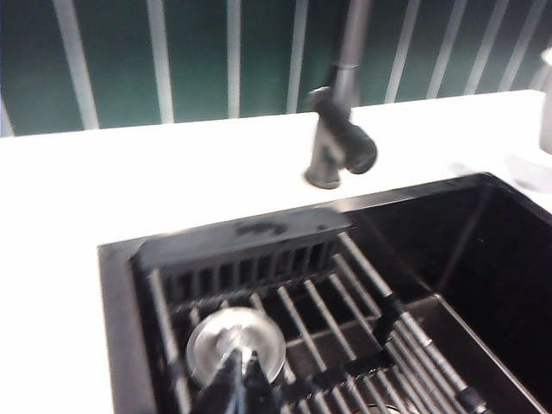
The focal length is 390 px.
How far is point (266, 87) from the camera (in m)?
0.467
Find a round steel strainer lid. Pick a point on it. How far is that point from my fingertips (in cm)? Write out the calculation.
Where the fingertips would meet: pixel (245, 364), depth ≈ 9.5 cm
Round steel strainer lid: pixel (246, 329), depth ≈ 36.1 cm
Forward = object depth − fingertip depth = 36.1 − 9.5 = 26.6 cm
Right of the fingertips ≈ -2.5 cm
Down from the fingertips ≈ 7.5 cm
Total distance = √(forward² + right² + down²) = √(26.6² + (-2.5)² + 7.5²) = 27.7 cm
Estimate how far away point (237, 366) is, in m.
0.087
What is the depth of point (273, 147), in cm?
50.6
